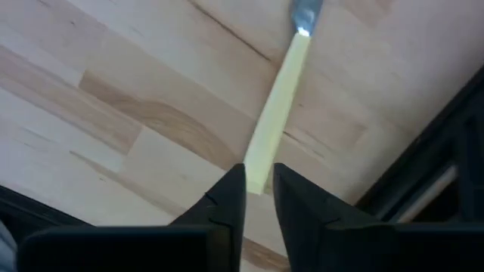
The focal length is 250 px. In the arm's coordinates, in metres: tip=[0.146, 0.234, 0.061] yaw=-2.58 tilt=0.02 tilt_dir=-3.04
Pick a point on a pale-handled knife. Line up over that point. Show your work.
Pale-handled knife: pixel (280, 98)
Spot straight below the gripper: (254, 128)
Error right in the image ~ 0.016 m
Error up in the image ~ 0.022 m
Image right, in the arm's axes = (cos(yaw), sin(yaw)) = (cos(-2.58), sin(-2.58)) = (-0.846, -0.533)
Image up, in the arm's axes = (-sin(yaw), cos(yaw)) = (0.533, -0.846)
Move = error right * image right + error up * image up = 0.016 * (-0.846, -0.533) + 0.022 * (0.533, -0.846) = (-0.002, -0.027) m
Goal = tip + move = (0.146, 0.234) + (-0.002, -0.027) = (0.144, 0.207) m
Distance to move = sqrt((-0.002)**2 + (-0.027)**2) = 0.027 m
Lined up before the move (within 0.02 m)? 0.027 >= 0.02, so no
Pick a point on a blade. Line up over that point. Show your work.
Blade: pixel (307, 15)
Spot straight below the gripper: (254, 128)
Error right in the image ~ 0.030 m
Error up in the image ~ 0.071 m
Image right, in the arm's axes = (cos(yaw), sin(yaw)) = (cos(-2.58), sin(-2.58)) = (-0.846, -0.533)
Image up, in the arm's axes = (-sin(yaw), cos(yaw)) = (0.533, -0.846)
Move = error right * image right + error up * image up = 0.030 * (-0.846, -0.533) + 0.071 * (0.533, -0.846) = (0.012, -0.076) m
Goal = tip + move = (0.146, 0.234) + (0.012, -0.076) = (0.158, 0.158) m
Distance to move = sqrt(0.012**2 + (-0.076)**2) = 0.077 m
Lined up before the move (within 0.02 m)? 0.077 >= 0.02, so no
